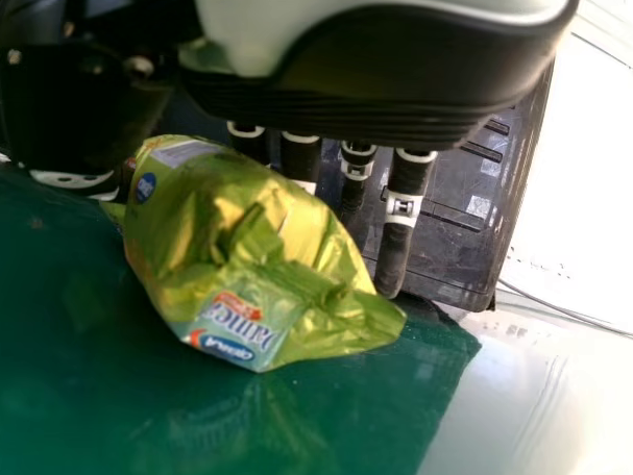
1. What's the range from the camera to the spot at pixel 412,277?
approximately 22.3 centimetres
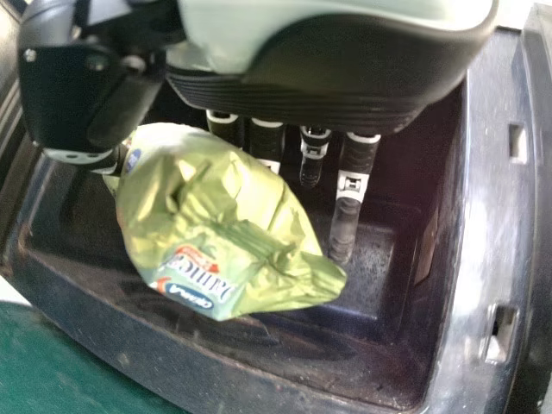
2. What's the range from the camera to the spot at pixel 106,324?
approximately 15.8 centimetres
